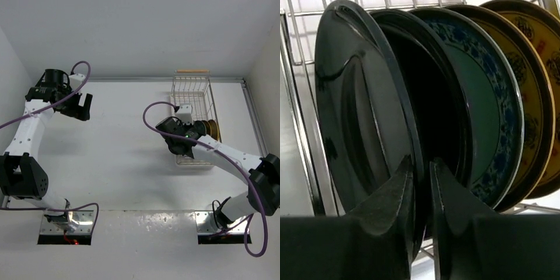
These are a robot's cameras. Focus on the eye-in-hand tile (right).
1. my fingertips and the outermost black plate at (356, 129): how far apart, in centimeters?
7.3 centimeters
